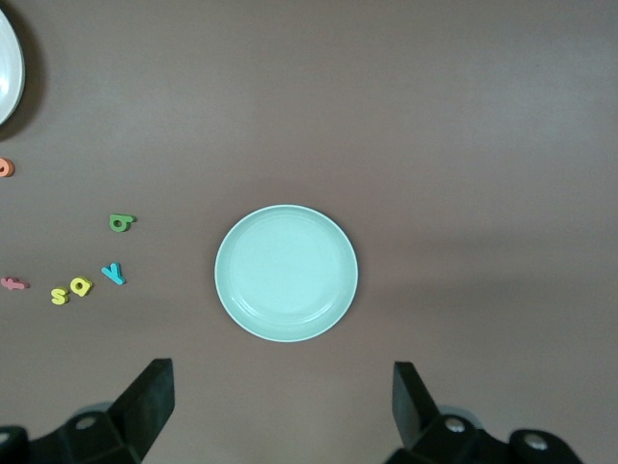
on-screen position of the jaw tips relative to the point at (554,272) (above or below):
below
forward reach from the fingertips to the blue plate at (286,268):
0.37 metres
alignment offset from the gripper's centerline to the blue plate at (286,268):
0.02 metres left, then 0.03 metres down
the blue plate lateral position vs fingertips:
0.02 metres left
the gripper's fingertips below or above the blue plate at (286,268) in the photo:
below
